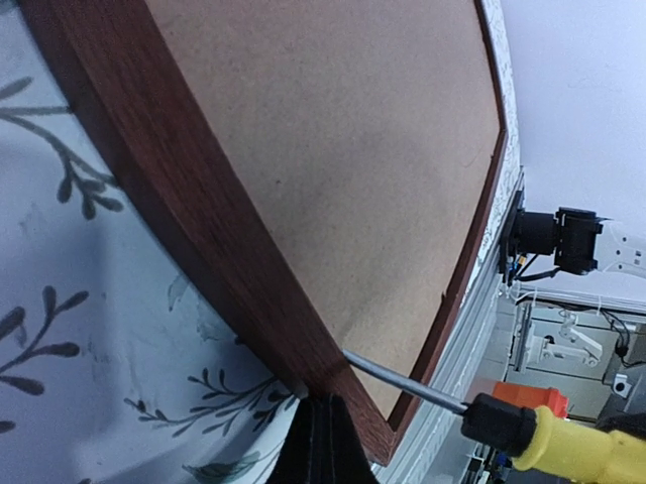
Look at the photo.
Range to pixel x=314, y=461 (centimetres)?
6.4 cm
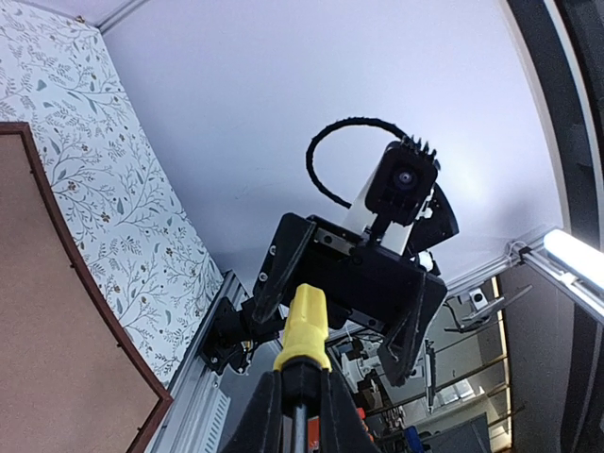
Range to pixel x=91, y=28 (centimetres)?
54.9 cm
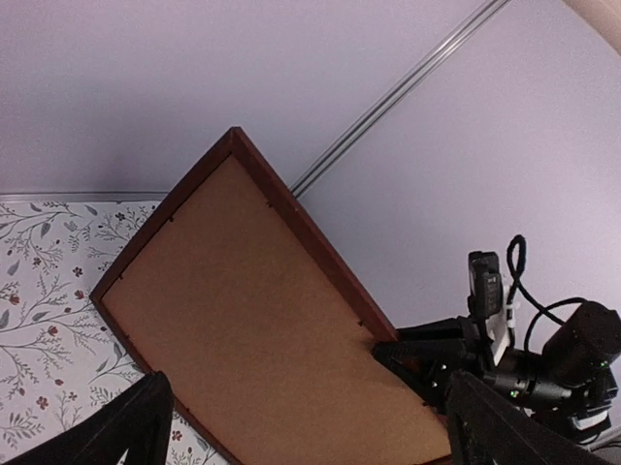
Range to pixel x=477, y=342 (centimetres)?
25.2 cm
